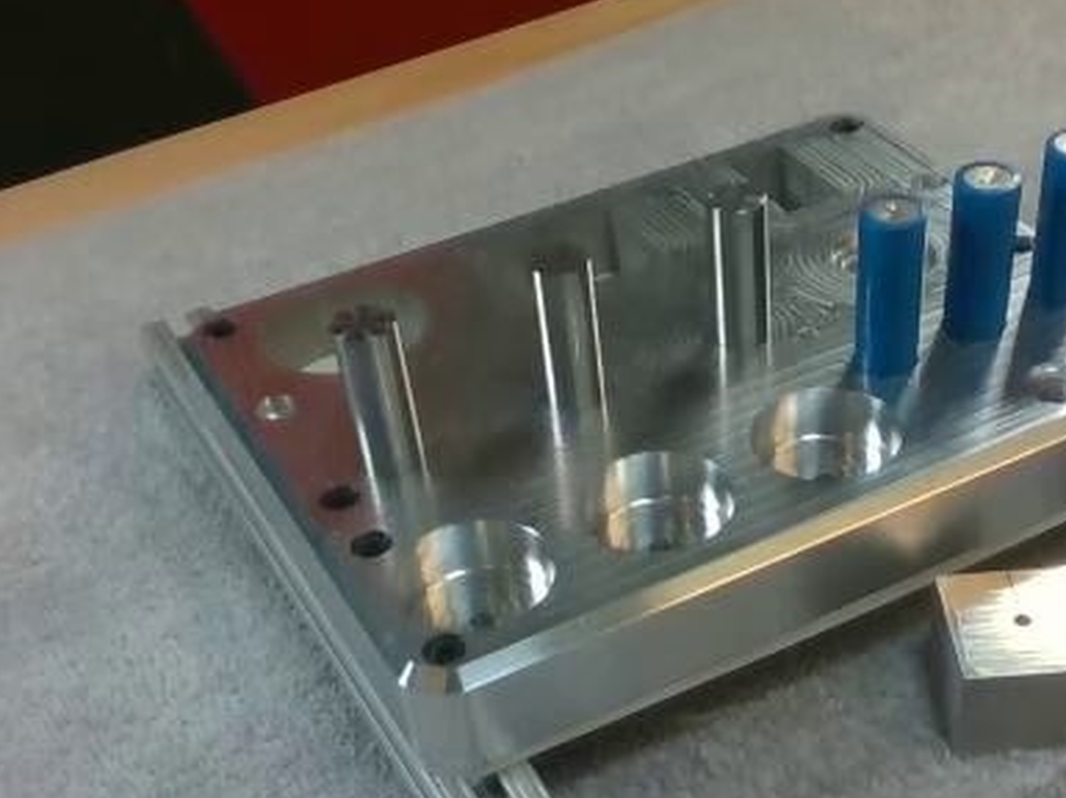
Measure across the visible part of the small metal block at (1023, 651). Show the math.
Physical size: about 4.6 cm
Opposite edges: (1017, 571), (1032, 745)
Apparent size = sqrt((1032 - 1017)^2 + (745 - 571)^2) = 175 px
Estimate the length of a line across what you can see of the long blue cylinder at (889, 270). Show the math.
Physical size: about 4.8 cm
Opposite edges: (884, 376), (894, 199)
Apparent size = sqrt((894 - 884)^2 + (376 - 199)^2) = 177 px
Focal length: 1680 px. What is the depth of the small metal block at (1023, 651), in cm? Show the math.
Distance = focal length * physical size / apparent size = 1680 * 4.6 / 175 = 44.2 cm
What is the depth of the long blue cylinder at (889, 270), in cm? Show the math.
Distance = focal length * physical size / apparent size = 1680 * 4.8 / 177 = 45.6 cm
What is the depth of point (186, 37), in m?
1.014
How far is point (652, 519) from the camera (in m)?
0.434
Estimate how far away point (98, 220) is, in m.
0.670
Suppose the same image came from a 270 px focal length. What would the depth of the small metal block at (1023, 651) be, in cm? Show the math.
Distance = focal length * physical size / apparent size = 270 * 4.6 / 175 = 7.1 cm
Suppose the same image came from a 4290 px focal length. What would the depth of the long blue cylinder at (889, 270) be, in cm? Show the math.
Distance = focal length * physical size / apparent size = 4290 * 4.8 / 177 = 116.3 cm
